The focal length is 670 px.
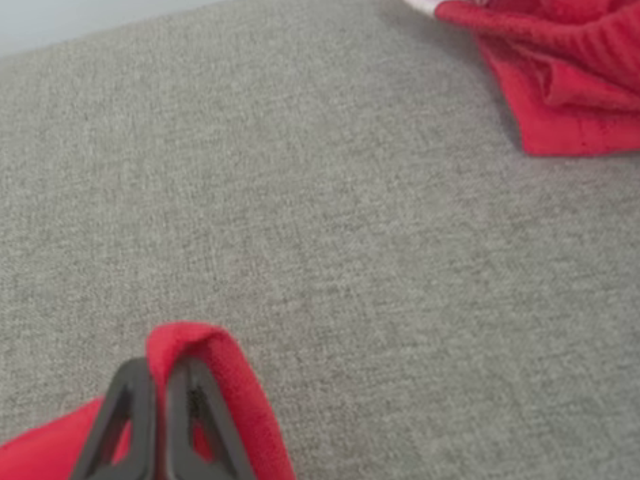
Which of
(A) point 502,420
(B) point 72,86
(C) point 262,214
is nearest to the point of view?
(A) point 502,420

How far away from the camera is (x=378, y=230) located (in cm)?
14.7

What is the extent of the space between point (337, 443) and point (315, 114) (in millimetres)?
95

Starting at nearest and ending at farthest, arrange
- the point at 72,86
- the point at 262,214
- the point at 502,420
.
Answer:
the point at 502,420 < the point at 262,214 < the point at 72,86

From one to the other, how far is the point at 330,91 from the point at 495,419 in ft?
0.335

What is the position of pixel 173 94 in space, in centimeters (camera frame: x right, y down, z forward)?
(-4.1, -4.1, 18.7)

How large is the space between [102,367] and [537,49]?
12.6 cm

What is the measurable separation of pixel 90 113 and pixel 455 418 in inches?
4.90

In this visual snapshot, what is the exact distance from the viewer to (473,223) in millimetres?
150

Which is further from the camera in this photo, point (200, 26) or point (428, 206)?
point (200, 26)

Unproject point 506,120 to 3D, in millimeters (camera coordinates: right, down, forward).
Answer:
(44, -28, 177)

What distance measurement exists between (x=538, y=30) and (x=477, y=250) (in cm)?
5.8

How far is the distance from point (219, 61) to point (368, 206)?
7.7 centimetres

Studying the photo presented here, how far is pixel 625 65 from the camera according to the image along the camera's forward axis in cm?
15.8

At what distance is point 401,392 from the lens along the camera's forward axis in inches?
4.68

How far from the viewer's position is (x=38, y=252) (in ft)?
0.454

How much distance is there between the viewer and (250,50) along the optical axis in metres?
0.206

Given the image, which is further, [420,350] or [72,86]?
[72,86]

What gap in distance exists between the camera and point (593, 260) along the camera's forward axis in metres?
0.144

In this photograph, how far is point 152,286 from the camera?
133mm

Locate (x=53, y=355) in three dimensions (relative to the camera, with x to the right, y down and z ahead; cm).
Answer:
(-5.0, 2.2, 11.9)

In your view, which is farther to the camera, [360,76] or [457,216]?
[360,76]

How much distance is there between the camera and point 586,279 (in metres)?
0.140
